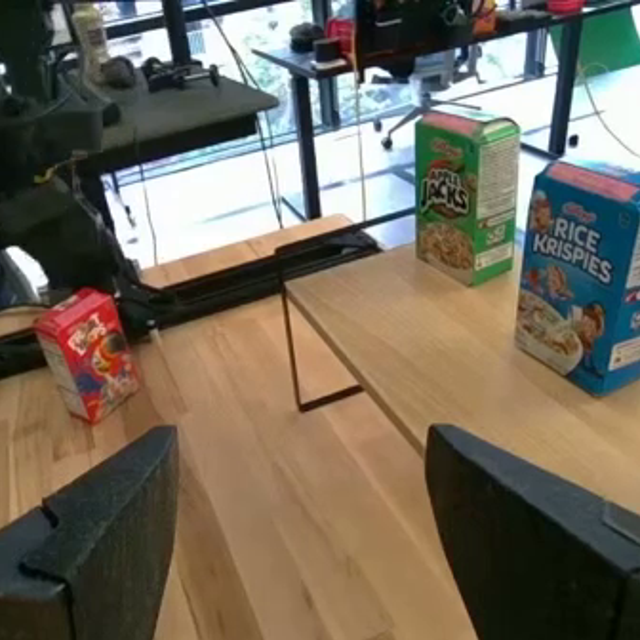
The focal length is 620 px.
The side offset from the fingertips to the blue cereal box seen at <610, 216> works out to 176 millimetres to the right.
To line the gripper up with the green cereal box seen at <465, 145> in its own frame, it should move 141 millimetres to the right and 34 millimetres up.
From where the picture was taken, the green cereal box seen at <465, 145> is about 440 millimetres away.
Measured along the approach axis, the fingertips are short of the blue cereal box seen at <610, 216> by 230 millimetres.
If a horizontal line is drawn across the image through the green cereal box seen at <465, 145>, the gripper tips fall below it.
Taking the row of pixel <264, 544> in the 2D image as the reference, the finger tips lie above it.
